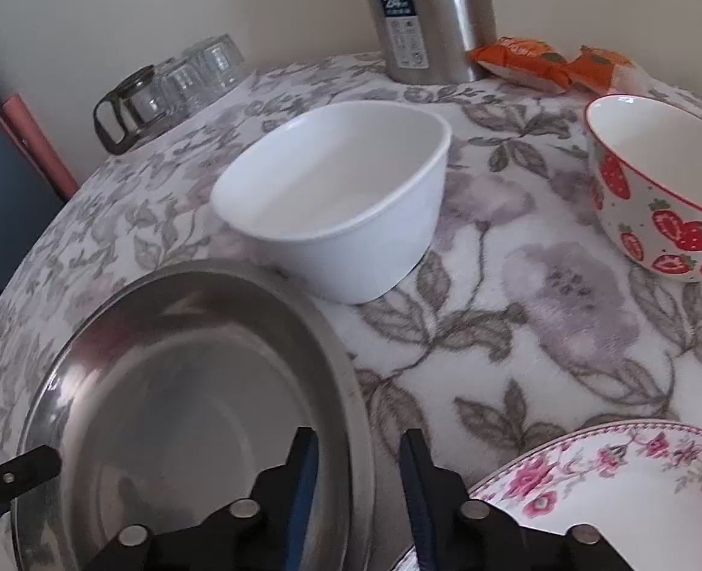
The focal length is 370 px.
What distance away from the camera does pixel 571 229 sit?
0.585 ft

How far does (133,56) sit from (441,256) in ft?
2.792

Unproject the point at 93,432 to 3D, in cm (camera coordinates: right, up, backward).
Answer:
(-16.6, -8.6, -18.3)

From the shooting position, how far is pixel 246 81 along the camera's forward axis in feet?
1.591

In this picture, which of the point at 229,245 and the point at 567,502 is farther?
the point at 229,245

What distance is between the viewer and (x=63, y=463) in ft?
0.551

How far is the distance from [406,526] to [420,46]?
377 mm

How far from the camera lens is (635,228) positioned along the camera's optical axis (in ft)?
0.443

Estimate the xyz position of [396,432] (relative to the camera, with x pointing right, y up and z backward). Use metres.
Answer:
(0.018, -0.058, -0.140)

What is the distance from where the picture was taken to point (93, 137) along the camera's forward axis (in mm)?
921

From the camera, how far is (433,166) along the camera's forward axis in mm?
141

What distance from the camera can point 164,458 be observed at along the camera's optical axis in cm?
15.9

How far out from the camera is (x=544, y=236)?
0.591 feet

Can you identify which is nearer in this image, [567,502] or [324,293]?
[567,502]

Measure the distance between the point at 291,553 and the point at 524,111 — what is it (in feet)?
1.054

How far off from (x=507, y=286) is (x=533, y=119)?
172 millimetres

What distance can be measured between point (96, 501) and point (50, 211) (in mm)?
1402

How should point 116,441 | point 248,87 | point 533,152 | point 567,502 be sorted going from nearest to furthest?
point 567,502 < point 116,441 < point 533,152 < point 248,87

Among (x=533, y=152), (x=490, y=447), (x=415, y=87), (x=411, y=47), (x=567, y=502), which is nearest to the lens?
(x=567, y=502)

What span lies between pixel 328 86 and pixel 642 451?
0.444 meters

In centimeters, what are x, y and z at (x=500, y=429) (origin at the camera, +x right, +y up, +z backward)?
(5.8, -5.4, -12.8)

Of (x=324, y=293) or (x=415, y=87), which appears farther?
(x=415, y=87)

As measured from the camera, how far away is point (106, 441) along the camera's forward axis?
0.577 ft
